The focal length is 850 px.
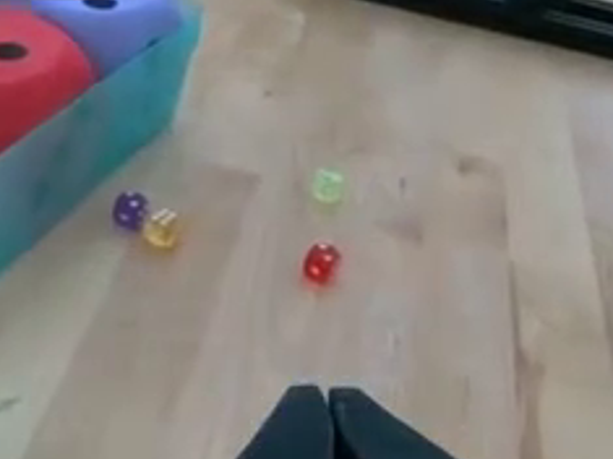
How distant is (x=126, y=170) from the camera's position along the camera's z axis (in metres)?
0.45

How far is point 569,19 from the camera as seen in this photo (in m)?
0.70

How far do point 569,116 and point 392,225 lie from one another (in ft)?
0.70

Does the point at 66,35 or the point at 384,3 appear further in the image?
the point at 384,3

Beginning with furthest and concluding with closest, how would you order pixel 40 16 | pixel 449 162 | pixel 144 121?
pixel 449 162 > pixel 144 121 > pixel 40 16

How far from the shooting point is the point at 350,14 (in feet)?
2.20

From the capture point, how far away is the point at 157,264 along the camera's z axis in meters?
0.39

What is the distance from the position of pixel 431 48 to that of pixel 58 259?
36.9cm

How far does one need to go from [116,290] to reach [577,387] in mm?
213

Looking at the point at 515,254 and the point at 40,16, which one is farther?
the point at 515,254

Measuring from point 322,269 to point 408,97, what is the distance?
8.35 inches

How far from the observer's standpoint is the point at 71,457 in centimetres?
30.2

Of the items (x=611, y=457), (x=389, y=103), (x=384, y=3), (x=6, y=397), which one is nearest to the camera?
(x=6, y=397)

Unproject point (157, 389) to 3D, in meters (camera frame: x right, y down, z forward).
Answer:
(-0.060, 0.065, 0.335)

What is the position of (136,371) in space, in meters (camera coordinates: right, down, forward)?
(-0.070, 0.058, 0.340)

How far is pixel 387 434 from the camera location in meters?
0.09

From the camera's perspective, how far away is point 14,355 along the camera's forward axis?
333 mm

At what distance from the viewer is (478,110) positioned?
582 millimetres

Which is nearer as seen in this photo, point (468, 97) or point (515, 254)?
point (515, 254)

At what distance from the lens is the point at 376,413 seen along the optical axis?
0.10 metres

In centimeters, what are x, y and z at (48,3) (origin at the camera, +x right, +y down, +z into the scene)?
(-12.3, -10.7, 39.9)

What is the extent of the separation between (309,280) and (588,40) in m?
0.40
